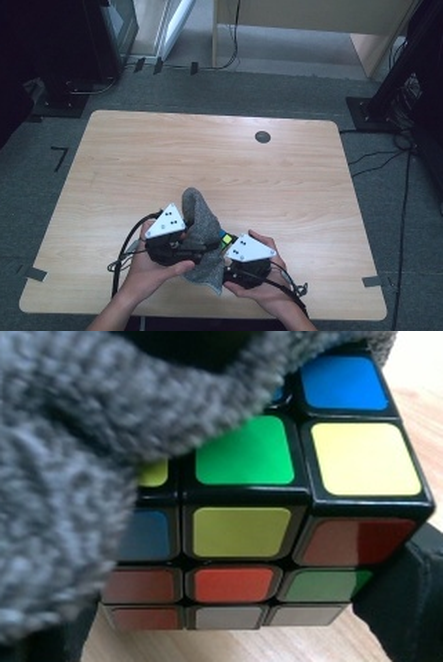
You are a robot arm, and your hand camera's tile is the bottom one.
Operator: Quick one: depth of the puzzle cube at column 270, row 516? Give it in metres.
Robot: 0.068 m
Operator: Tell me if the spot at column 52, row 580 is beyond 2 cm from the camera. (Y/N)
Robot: Y
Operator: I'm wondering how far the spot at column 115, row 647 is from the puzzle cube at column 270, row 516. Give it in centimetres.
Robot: 11.5 cm
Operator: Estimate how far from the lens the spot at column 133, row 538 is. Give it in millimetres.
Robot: 70 mm
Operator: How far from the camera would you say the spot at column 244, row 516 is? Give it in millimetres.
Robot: 67 mm
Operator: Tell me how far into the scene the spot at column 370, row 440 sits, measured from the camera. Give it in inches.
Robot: 2.9 in
